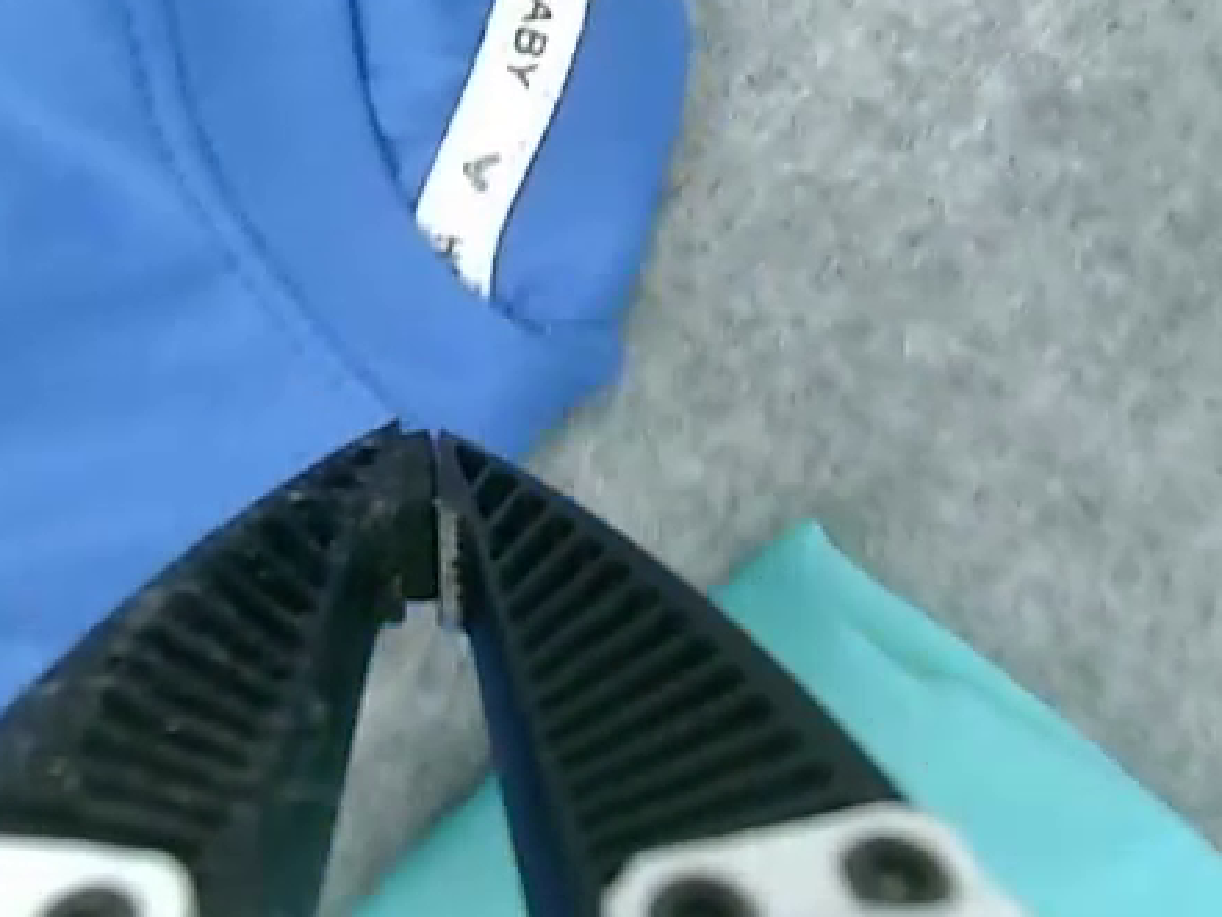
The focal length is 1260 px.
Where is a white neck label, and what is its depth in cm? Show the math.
Location: (505, 84)
Opposite edges: (462, 86), (553, 110)
Size in pixels = √((553 − 462)² + (110 − 86)²) = 94 px
Actual size ≈ 1.2 cm
Depth = focal length × actual size ÷ size in pixels = 1260 × 1.2 ÷ 94 = 16.1 cm
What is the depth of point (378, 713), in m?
0.185
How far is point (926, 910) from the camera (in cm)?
7.5
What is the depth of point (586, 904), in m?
0.081
